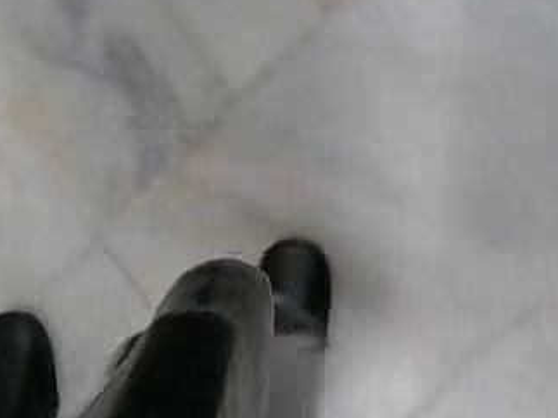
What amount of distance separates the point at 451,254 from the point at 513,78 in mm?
177

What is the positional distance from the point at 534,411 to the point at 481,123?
27.6 centimetres

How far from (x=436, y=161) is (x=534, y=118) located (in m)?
0.10

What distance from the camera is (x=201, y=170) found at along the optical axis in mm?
678

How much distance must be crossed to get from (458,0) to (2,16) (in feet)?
1.47

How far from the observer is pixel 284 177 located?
668 millimetres

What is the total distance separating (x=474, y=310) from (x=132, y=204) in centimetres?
34.2

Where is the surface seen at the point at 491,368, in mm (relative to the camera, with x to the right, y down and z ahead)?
(199, 151, 640)

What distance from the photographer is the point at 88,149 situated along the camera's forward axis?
693mm

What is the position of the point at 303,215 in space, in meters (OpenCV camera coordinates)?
(0.023, 0.007, 0.665)

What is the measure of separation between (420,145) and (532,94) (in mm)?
116

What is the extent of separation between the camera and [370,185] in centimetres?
65.8

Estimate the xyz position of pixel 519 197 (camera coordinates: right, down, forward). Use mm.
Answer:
(225, -9, 641)

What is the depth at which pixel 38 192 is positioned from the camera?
0.70m

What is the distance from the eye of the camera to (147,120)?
68.6cm

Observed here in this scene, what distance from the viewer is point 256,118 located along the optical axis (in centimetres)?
67.3

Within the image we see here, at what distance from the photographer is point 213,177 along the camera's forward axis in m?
0.68

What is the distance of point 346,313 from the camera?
2.159 ft
